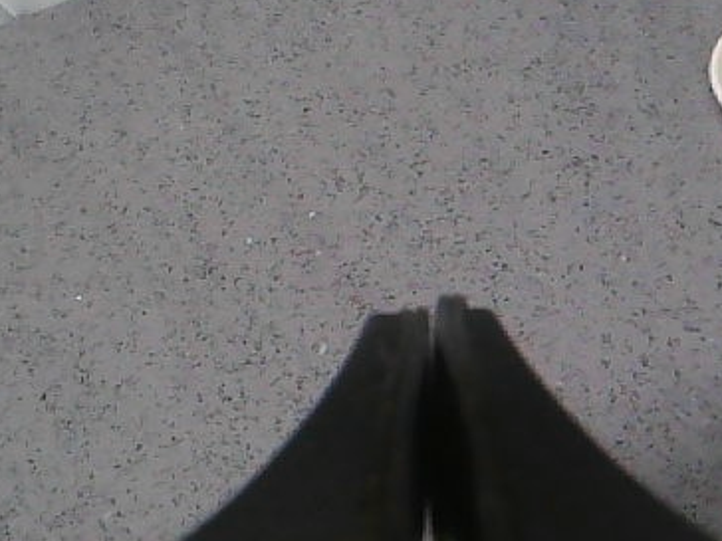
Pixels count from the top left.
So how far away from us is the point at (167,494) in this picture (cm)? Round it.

45

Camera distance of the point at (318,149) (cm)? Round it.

51

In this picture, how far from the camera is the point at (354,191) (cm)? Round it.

49

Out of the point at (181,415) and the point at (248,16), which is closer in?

point at (181,415)

